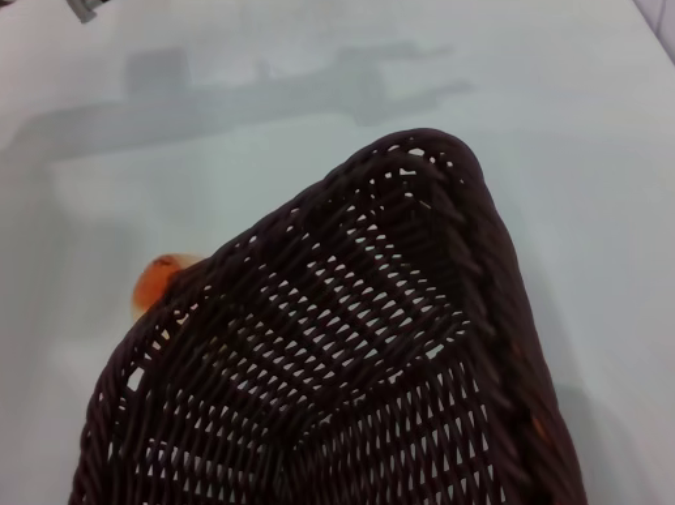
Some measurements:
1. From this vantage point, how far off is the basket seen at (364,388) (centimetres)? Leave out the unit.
39.1
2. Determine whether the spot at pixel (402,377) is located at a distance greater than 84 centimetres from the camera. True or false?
False
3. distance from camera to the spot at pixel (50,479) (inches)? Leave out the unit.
15.4
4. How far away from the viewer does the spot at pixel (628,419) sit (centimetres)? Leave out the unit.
37.8
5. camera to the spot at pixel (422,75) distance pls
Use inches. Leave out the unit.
22.1
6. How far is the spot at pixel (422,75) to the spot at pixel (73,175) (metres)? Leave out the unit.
0.249
